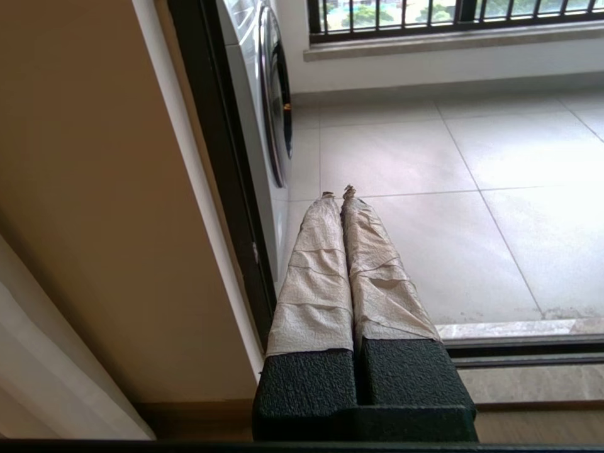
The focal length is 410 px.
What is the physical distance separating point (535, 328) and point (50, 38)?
1231mm

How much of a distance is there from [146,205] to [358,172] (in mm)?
1313

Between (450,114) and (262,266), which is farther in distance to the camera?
(450,114)

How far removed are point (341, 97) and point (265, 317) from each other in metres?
1.623

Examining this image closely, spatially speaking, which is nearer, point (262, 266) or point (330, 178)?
point (262, 266)

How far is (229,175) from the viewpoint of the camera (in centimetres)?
60.3

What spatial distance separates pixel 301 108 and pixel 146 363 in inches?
64.41

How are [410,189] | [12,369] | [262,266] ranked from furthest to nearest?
[410,189], [262,266], [12,369]

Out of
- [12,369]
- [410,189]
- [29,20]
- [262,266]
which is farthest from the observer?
[410,189]

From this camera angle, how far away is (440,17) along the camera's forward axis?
6.961 feet

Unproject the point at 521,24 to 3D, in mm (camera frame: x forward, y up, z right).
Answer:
(2055, 1018, 1105)

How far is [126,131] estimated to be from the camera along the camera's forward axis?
458mm

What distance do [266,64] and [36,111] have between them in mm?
639

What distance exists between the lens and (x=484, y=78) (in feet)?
6.967

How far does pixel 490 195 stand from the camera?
5.107 ft

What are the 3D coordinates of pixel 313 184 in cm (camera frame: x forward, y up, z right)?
(173.6, 17.5, 5.2)

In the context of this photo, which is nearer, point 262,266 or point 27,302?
point 27,302

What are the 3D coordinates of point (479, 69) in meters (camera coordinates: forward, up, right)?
(2.099, 0.804, 0.914)

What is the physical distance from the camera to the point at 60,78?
0.416m

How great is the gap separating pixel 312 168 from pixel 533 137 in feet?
3.217

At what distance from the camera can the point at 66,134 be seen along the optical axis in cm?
46.0

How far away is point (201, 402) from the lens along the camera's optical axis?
3.078ft

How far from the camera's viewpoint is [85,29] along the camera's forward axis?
38.3 centimetres
